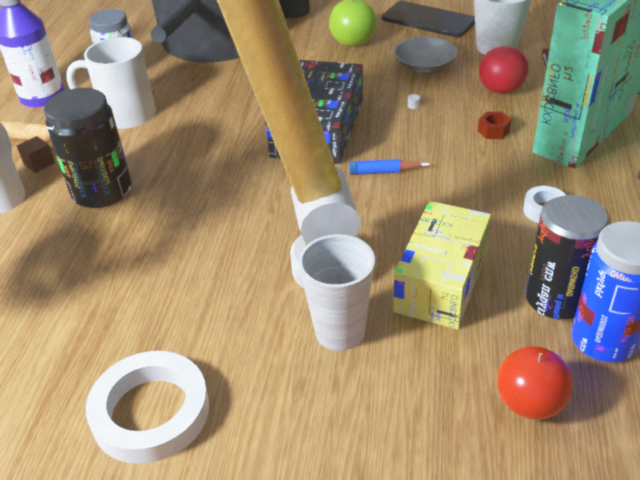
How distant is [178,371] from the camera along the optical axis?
745 millimetres

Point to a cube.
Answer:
[35,154]

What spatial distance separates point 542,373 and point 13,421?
503 mm

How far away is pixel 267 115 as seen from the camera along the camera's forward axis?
2.320 feet

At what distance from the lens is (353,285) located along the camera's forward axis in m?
0.71

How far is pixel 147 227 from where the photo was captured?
0.95m

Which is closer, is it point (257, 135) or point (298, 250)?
point (298, 250)

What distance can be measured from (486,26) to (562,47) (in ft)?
0.98

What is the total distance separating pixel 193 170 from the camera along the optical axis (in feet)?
3.38

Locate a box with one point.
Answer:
(588,77)

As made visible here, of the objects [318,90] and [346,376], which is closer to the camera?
[346,376]

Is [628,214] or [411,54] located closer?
[628,214]

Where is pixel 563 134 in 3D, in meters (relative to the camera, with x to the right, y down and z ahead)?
(0.311, -0.135, 0.973)

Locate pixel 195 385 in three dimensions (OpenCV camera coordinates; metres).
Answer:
(-0.120, 0.140, 0.731)

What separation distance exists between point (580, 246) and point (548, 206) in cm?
5.2

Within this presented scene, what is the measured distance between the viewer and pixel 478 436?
70.1 cm

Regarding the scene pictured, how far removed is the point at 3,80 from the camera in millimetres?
1240

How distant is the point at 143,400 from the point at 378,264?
302 mm

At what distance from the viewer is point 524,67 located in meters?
1.10
